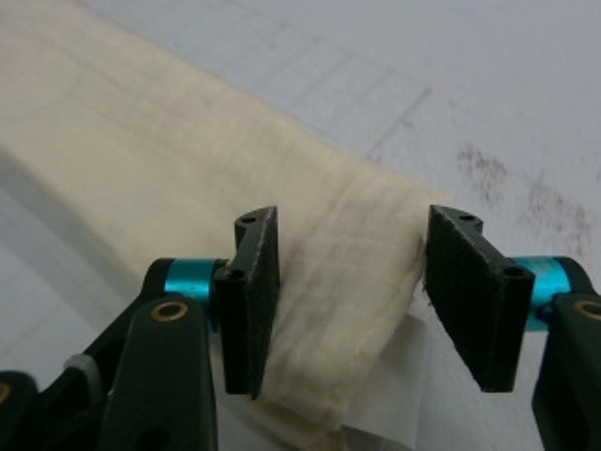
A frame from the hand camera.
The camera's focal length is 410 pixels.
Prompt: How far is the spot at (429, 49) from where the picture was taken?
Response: 183 millimetres.

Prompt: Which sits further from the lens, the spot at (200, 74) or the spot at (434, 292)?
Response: The spot at (200, 74).

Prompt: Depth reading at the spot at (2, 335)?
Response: 115 millimetres.

